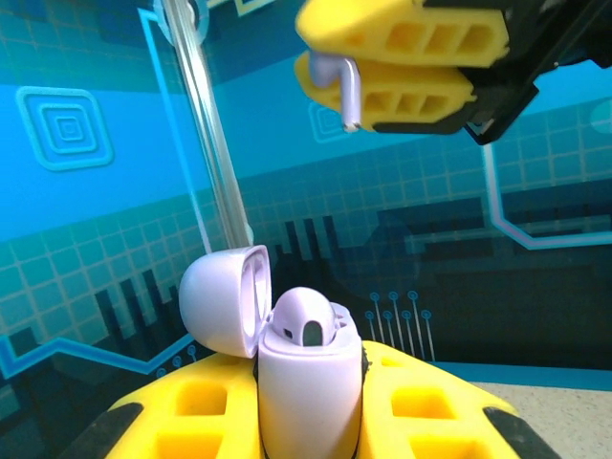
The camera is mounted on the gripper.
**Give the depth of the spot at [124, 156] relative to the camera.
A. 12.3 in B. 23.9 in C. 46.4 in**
B.

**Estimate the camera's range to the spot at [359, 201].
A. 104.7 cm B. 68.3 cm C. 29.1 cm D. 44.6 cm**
B.

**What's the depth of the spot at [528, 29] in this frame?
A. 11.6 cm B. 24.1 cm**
A.

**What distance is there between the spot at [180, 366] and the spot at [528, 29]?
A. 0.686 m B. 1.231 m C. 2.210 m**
A.

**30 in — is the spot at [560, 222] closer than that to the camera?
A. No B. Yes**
B.

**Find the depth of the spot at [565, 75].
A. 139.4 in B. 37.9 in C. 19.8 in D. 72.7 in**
C.

